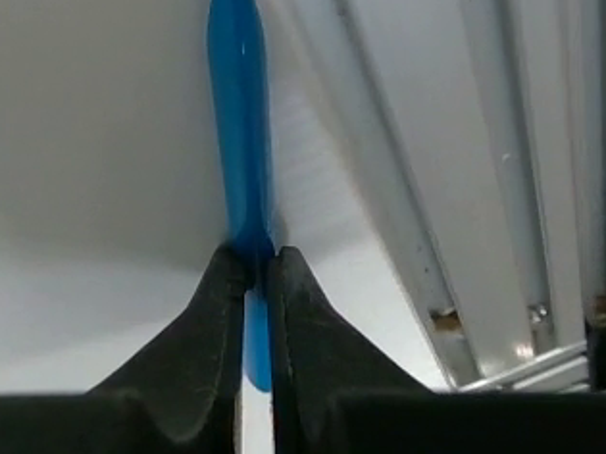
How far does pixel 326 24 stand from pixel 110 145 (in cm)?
4.3

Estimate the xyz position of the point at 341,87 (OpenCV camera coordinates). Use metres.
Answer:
(0.007, -0.027, 0.143)

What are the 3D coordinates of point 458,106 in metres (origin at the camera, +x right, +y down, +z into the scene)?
(0.033, -0.025, 0.159)

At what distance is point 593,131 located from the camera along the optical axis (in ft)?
0.746

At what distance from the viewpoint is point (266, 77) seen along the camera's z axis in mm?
113

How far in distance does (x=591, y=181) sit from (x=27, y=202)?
0.623 feet

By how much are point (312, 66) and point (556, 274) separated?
0.133 m

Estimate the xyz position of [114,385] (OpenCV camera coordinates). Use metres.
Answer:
(-0.021, 0.017, 0.084)

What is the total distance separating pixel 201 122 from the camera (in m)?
0.117

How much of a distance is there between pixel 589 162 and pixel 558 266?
0.117 ft

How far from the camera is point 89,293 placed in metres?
0.143

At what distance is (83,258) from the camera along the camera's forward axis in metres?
0.135

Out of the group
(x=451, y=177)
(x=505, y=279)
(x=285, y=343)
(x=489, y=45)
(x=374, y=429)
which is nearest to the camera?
(x=374, y=429)

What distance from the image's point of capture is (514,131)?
0.175 meters

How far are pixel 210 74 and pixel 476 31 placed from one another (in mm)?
61

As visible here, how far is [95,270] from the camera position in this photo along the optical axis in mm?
138

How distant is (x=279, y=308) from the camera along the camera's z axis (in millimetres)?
108

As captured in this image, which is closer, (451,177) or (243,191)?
(243,191)

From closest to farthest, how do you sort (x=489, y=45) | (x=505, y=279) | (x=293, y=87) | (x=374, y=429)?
(x=374, y=429), (x=293, y=87), (x=489, y=45), (x=505, y=279)

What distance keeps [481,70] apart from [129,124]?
0.077 m

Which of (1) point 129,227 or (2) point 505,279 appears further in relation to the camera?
(2) point 505,279

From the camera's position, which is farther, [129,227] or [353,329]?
[129,227]

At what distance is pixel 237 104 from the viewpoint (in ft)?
0.366
